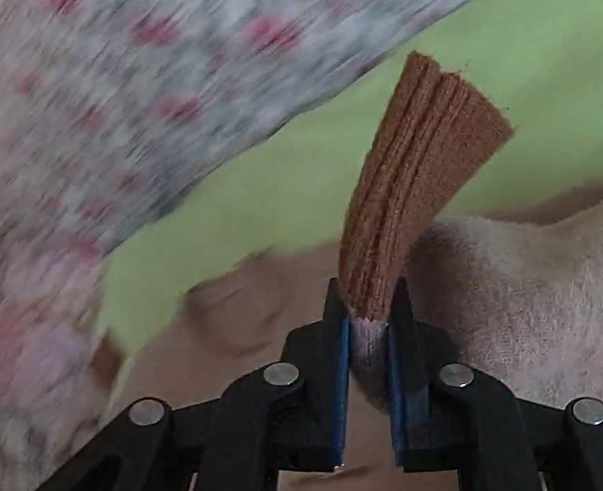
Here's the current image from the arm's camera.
Question: In this picture, how far from the camera is the surface at (550, 53), in centimetres? Round it. Leave out the unit.
Answer: 22

Question: Depth to the surface at (365, 333), please. I need it in centimetres. Round it. Leave out the unit.
Answer: 10

Question: depth of the surface at (320, 263)
I need it in centimetres. Round it. Leave out the unit.
Answer: 33

Question: Range to the surface at (472, 25), in centimetres? Round it. Leave out the unit.
Answer: 27

Question: What is the depth value of the surface at (560, 56), in centimetres? Round it. Leave out the unit.
Answer: 22

Question: Camera distance of the surface at (18, 171), in centimetres? Round it. Leave out the unit.
Answer: 58

